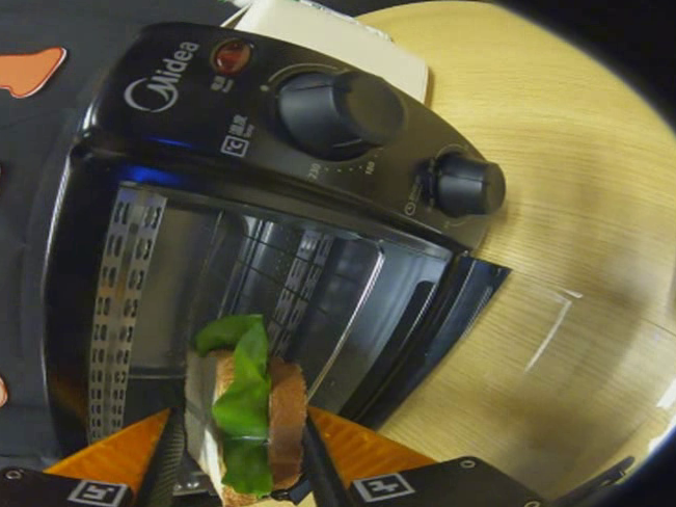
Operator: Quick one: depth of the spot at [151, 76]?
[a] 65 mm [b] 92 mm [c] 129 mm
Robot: a
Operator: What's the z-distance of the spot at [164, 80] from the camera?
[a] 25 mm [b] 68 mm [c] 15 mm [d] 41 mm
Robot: b
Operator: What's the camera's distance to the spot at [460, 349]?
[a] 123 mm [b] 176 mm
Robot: b
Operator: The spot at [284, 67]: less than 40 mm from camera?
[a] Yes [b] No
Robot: b
